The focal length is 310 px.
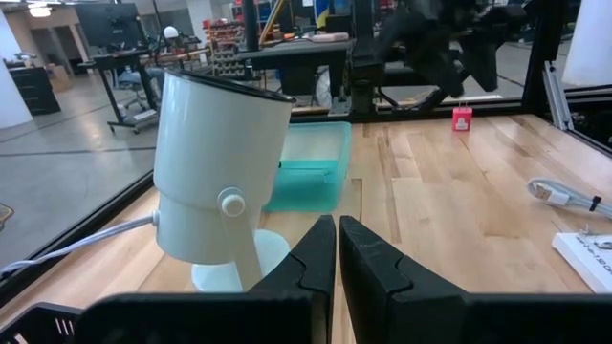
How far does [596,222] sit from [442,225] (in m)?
0.174

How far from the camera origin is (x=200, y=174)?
229 mm

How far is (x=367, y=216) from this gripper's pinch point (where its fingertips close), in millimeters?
316

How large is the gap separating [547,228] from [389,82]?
0.482 metres

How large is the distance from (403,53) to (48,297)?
0.491 meters

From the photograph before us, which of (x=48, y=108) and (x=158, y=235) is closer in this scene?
(x=158, y=235)

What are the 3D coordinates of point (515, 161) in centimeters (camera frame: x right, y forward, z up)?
(33.9, 50.3, 2.1)

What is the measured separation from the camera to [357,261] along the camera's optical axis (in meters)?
0.078

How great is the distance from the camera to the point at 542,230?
0.358 metres

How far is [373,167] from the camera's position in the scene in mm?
536

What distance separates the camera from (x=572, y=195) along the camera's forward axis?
0.369 m

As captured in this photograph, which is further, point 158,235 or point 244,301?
point 158,235

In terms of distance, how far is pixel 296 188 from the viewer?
1.506 feet

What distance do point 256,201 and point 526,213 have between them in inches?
13.59

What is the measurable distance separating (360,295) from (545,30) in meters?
0.768

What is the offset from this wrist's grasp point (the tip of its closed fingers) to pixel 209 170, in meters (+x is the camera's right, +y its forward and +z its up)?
(-0.084, 0.120, 0.022)

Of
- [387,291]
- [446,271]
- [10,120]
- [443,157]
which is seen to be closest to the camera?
[387,291]

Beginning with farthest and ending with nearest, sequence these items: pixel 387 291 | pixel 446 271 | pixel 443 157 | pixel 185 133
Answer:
pixel 443 157
pixel 446 271
pixel 185 133
pixel 387 291

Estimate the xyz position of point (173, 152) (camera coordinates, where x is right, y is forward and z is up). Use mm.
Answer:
(-101, 231, 17)

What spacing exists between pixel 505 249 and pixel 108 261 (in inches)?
18.68

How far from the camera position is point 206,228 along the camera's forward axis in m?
0.241

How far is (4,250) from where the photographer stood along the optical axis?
68.74 inches

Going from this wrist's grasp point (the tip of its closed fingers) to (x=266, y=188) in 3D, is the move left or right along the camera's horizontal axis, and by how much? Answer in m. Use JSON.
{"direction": "left", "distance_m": 0.046}

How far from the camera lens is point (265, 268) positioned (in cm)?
33.0

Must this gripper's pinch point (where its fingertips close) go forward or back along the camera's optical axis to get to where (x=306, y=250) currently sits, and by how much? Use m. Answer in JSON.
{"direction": "back", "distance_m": 0.033}

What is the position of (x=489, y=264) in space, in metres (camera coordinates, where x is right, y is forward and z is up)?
(0.190, 0.325, -0.095)
